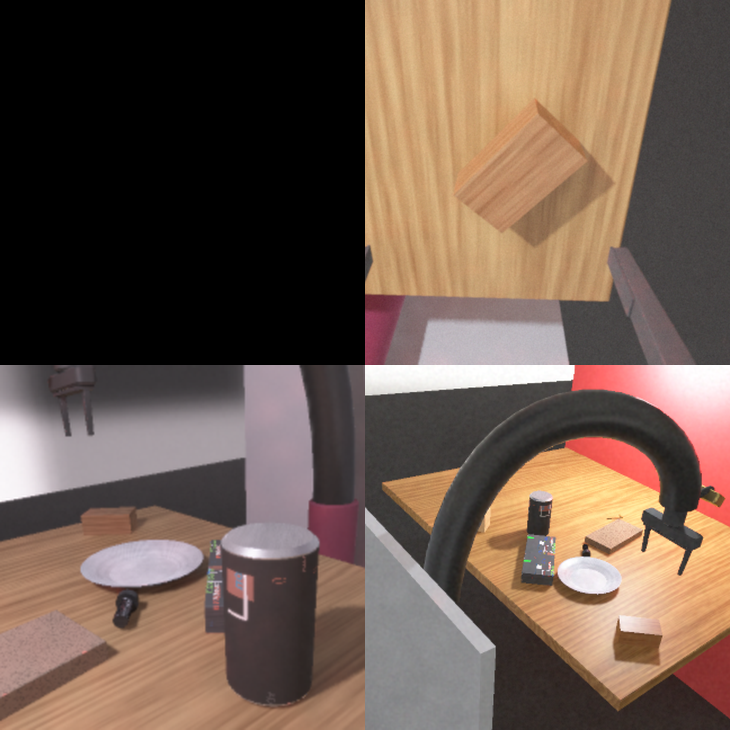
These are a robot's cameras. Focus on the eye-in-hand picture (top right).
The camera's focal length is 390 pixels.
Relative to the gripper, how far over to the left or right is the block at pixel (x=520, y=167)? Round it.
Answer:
Probably 2 centimetres to the right.
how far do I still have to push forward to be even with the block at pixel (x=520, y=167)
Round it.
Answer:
Close to 14 centimetres.
